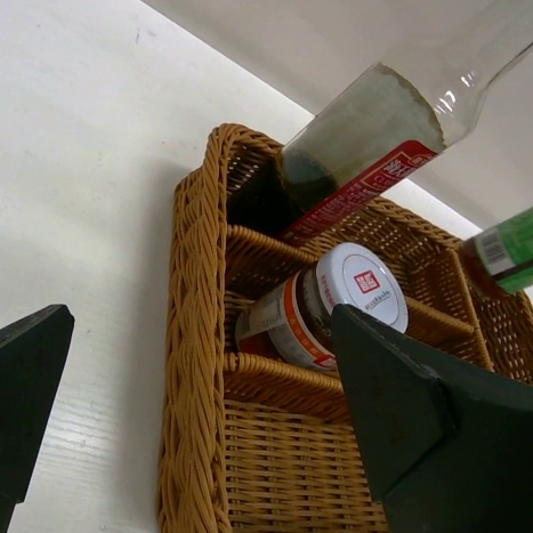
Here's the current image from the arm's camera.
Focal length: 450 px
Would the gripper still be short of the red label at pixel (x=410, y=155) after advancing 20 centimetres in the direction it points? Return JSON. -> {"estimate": false}
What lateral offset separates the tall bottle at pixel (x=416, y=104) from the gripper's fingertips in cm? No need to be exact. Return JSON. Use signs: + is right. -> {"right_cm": 11}
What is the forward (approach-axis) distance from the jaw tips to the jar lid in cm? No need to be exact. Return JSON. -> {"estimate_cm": 7}
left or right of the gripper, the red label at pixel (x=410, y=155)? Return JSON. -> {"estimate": "right"}
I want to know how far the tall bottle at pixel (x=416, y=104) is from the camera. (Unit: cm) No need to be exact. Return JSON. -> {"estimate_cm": 23}
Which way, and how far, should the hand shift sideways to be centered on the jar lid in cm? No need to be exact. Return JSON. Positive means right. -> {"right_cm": 8}
